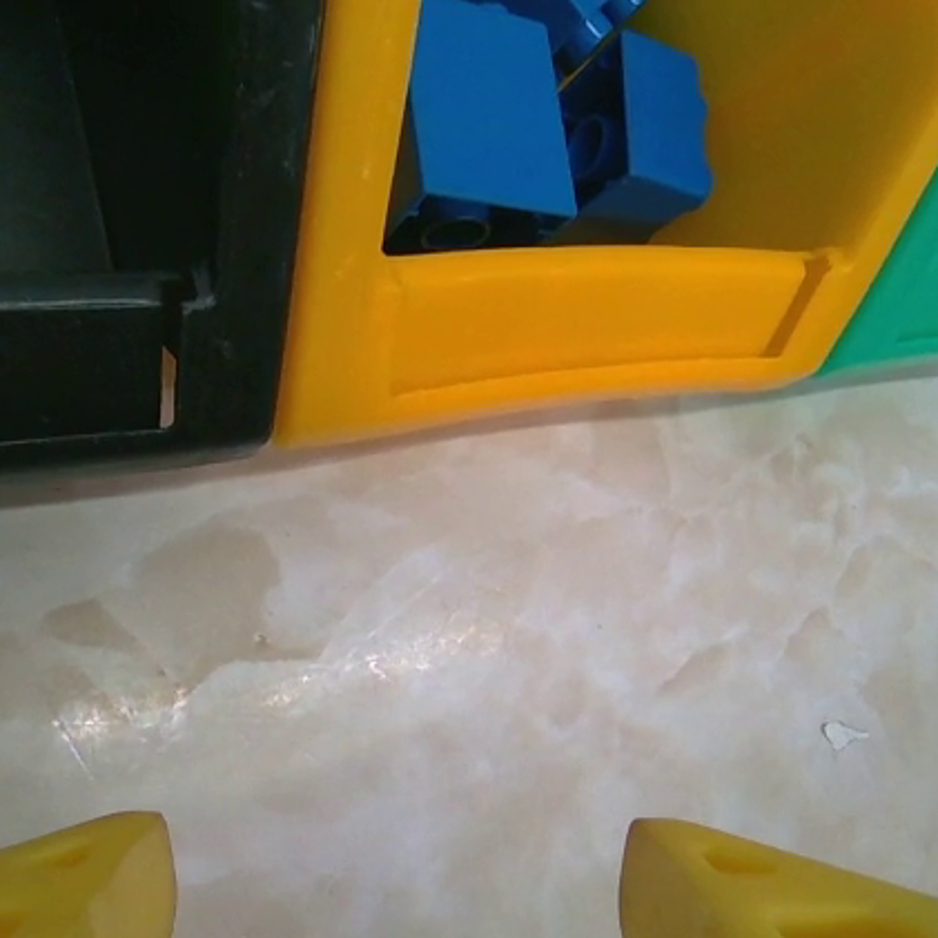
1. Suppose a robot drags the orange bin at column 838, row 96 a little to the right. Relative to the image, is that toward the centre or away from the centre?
Away from the centre
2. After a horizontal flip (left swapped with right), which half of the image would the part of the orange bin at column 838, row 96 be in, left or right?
Left
